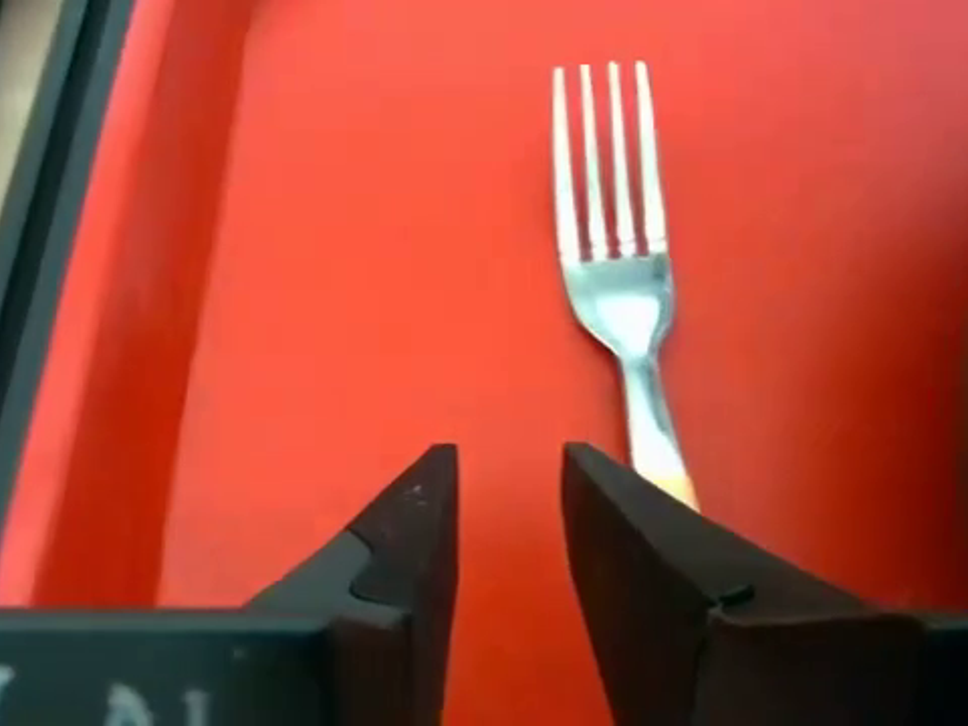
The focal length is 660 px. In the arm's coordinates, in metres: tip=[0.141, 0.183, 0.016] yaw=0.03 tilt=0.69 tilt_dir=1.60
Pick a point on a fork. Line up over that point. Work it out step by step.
Fork: at (616, 285)
Where the gripper would land: (499, 507)
Gap right in the picture ≈ 0.027 m
Gap up in the picture ≈ 0.048 m
Picture right, in the arm's axes = (cos(yaw), sin(yaw)) = (cos(0.03), sin(0.03)) = (1.000, 0.030)
Picture up, in the arm's axes = (-sin(yaw), cos(yaw)) = (-0.030, 1.000)
Move = gap right × picture right + gap up × picture up = 0.027 × (1.000, 0.030) + 0.048 × (-0.030, 1.000) = (0.026, 0.049) m
New position = tip + move = (0.141, 0.183) + (0.026, 0.049) = (0.167, 0.232) m
Distance to move = √(0.026² + 0.049²) = 0.055 m
Lined up before the move (within 0.02 m)? 0.055 ≥ 0.02, so no
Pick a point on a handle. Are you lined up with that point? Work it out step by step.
Handle: at (652, 440)
Where the gripper would land: (499, 507)
Gap right in the picture ≈ 0.031 m
Gap up in the picture ≈ 0.012 m
Picture right, in the arm's axes = (cos(yaw), sin(yaw)) = (cos(0.03), sin(0.03)) = (1.000, 0.030)
Picture up, in the arm's axes = (-sin(yaw), cos(yaw)) = (-0.030, 1.000)
Move = gap right × picture right + gap up × picture up = 0.031 × (1.000, 0.030) + 0.012 × (-0.030, 1.000) = (0.031, 0.013) m
New position = tip + move = (0.141, 0.183) + (0.031, 0.013) = (0.172, 0.196) m
Distance to move = √(0.031² + 0.013²) = 0.034 m
Lined up (within 0.02 m)? 0.034 ≥ 0.02, so no
